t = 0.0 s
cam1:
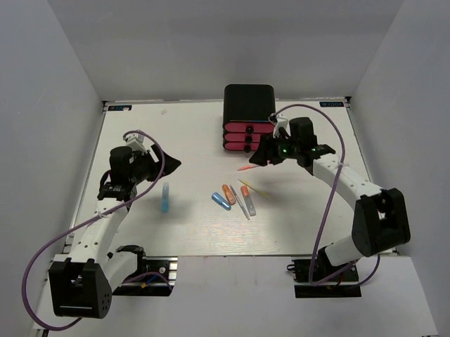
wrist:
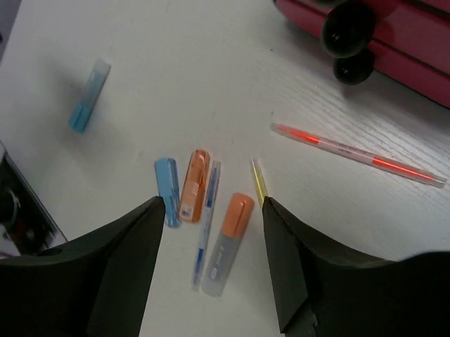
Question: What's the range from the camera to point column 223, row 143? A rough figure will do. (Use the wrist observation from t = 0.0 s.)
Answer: 312 millimeters

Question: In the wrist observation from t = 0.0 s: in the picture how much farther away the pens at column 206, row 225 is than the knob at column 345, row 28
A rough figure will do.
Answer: 158 millimeters

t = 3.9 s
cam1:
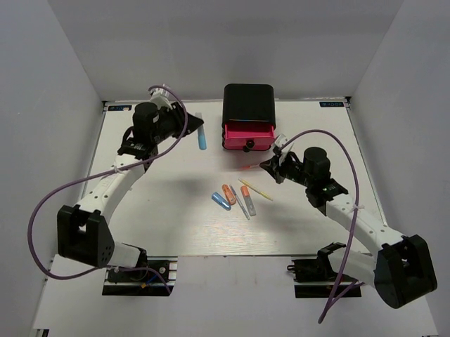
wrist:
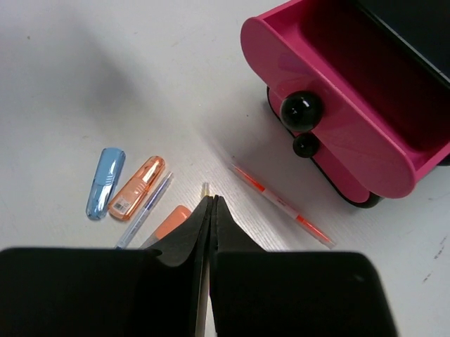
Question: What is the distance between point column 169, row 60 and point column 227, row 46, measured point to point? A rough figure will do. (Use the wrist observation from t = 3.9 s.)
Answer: 94 millimeters

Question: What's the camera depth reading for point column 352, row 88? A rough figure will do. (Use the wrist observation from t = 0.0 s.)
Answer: 249 millimeters

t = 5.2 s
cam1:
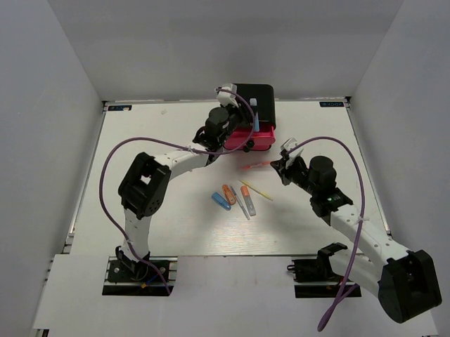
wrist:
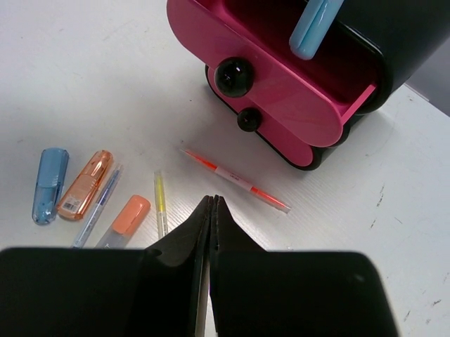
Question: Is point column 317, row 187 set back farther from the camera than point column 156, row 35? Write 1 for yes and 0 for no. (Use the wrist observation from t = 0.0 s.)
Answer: 0

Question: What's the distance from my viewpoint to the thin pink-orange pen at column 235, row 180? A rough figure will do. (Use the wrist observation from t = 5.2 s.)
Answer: 337 millimeters

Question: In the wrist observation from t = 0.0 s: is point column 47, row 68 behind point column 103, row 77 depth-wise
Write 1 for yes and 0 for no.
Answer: 1

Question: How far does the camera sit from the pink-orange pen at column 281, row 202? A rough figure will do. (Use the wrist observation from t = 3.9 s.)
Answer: 325 millimeters

